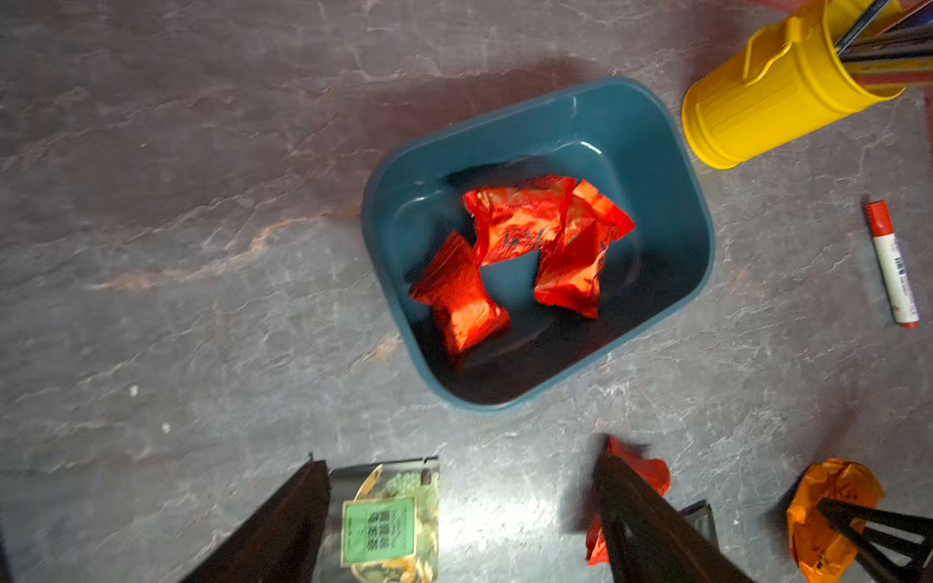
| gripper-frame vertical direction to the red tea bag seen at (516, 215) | up |
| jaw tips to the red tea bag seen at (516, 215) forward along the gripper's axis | 16.9 centimeters |
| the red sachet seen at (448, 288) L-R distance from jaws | 1.0 centimeters left |
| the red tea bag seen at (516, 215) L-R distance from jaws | 3.8 centimeters right |
